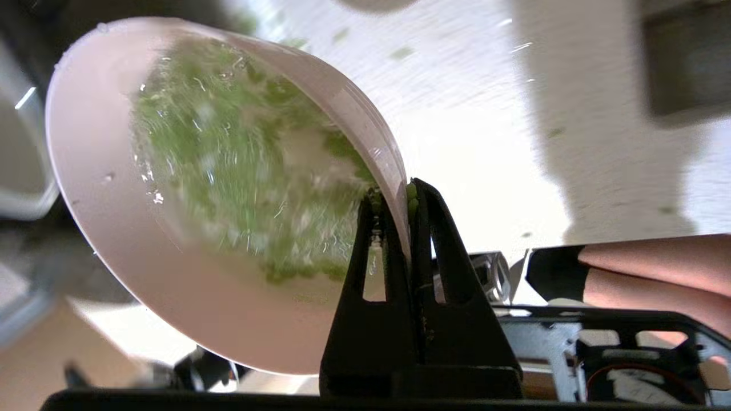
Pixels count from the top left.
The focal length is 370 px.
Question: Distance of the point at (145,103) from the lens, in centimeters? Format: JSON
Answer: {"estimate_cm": 15}

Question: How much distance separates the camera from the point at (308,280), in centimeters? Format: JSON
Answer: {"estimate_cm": 19}

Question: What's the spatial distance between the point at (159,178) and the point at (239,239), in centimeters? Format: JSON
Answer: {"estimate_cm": 5}

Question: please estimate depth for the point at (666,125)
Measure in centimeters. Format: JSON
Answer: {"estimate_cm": 25}

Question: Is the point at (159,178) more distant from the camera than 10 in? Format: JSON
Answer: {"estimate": false}

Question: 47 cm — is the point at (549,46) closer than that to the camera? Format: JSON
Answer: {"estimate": true}

